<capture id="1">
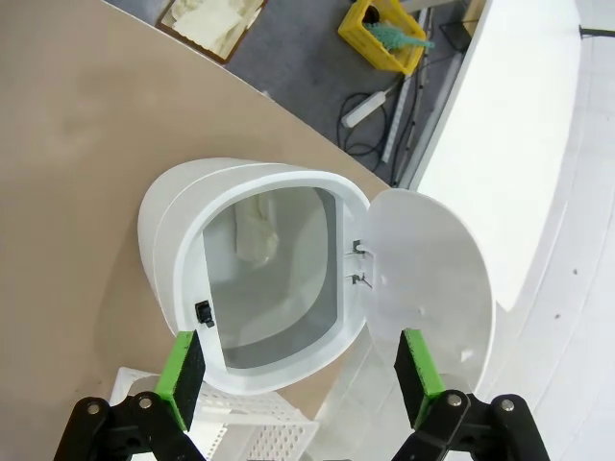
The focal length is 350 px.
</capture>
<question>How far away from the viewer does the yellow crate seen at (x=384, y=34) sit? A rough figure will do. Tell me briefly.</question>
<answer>It's roughly 1276mm from the lens.</answer>
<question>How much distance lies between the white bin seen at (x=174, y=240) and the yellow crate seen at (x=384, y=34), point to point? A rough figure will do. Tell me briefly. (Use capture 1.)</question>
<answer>Somewhere around 1469mm.</answer>
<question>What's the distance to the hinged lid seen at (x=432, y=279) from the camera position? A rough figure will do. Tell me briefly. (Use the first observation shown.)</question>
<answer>Somewhere near 155mm.</answer>
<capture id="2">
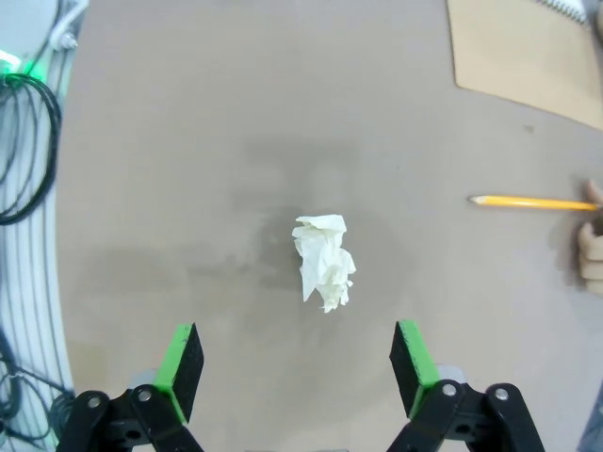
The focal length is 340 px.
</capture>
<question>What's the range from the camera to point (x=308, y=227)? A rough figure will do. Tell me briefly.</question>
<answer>219mm, roughly.</answer>
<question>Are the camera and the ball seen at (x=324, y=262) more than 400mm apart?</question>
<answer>nope</answer>
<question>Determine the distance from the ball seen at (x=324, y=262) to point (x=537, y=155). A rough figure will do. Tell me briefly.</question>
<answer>Looks like 222mm.</answer>
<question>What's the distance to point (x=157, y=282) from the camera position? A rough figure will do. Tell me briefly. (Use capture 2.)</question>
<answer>Depth: 242mm.</answer>
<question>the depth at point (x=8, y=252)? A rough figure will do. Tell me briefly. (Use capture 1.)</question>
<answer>Estimated at 200mm.</answer>
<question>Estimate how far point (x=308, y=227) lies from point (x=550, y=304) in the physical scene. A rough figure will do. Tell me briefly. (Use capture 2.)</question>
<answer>Approximately 251mm.</answer>
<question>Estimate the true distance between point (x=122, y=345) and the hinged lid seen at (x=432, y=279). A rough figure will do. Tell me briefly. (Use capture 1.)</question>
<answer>Roughly 266mm in a straight line.</answer>
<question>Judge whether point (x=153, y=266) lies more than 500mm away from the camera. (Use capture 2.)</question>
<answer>nope</answer>
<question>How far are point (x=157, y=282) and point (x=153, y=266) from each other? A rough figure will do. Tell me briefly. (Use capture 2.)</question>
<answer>They're about 13mm apart.</answer>
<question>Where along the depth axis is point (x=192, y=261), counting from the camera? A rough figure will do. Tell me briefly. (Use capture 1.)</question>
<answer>161mm or so.</answer>
